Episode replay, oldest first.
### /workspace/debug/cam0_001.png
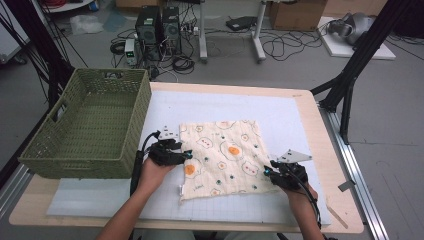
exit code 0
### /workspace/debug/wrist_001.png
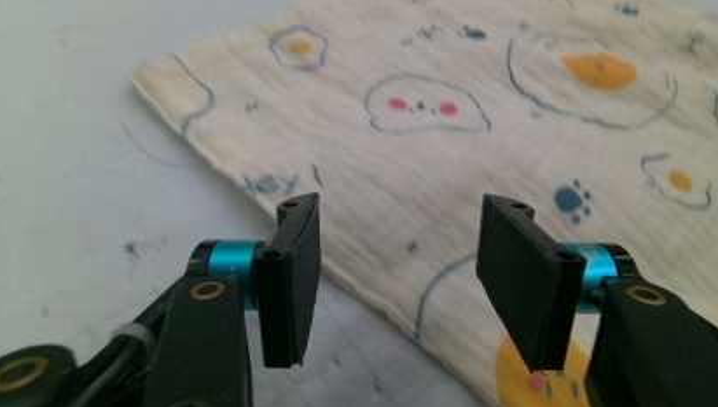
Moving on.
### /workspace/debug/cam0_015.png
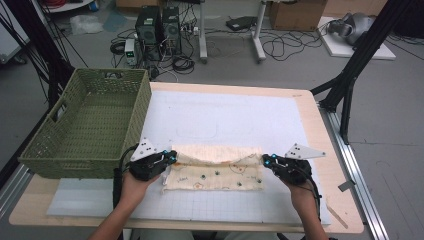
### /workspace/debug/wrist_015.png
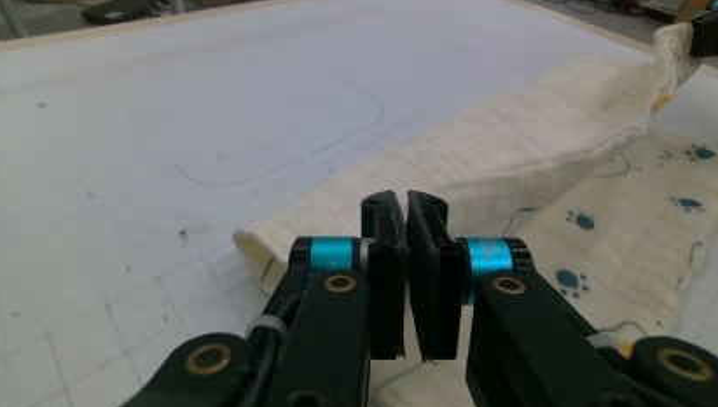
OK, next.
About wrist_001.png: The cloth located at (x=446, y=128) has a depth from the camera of 17.1 cm.
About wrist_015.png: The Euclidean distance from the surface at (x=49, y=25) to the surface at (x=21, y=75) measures 205.1 cm.
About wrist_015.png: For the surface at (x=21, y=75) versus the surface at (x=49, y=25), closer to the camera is the surface at (x=21, y=75).
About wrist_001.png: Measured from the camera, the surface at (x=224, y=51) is 18.0 cm away.
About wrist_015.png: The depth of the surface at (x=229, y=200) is 19.9 cm.
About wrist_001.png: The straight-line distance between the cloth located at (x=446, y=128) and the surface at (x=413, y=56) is 4.9 cm.
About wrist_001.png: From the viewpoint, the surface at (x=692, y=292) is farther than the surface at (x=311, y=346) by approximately 2.3 cm.
